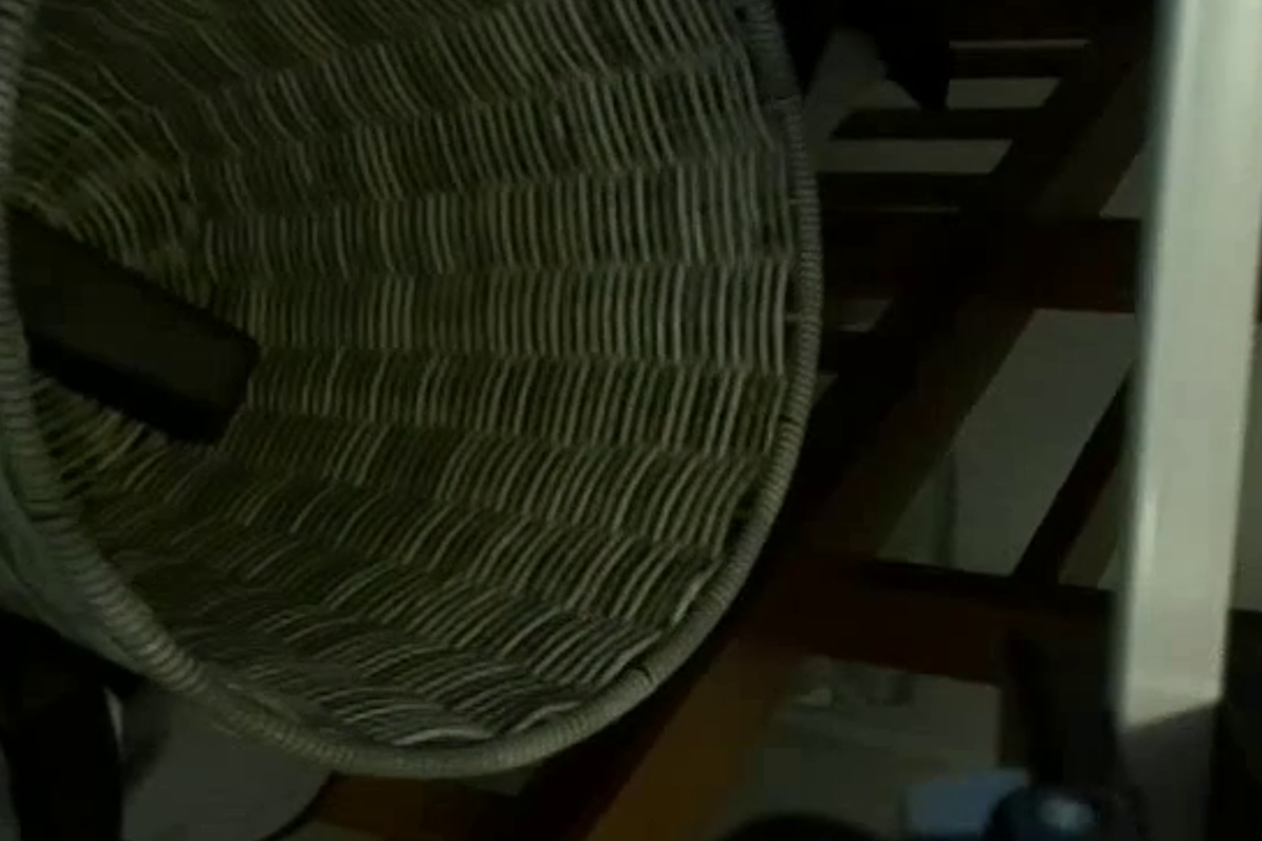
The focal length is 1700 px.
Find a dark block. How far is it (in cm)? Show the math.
Location: (128, 337)
Endpoints: (88, 395), (145, 276)
Apparent span = √((145 - 88)² + (395 - 276)²) = 132 px
Physical span ≈ 4.7 cm
Distance = focal length × physical span / apparent span = 1700 × 4.7 / 132 = 60.5 cm
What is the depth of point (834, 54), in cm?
118.1
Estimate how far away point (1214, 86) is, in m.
0.137
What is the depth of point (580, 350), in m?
0.590
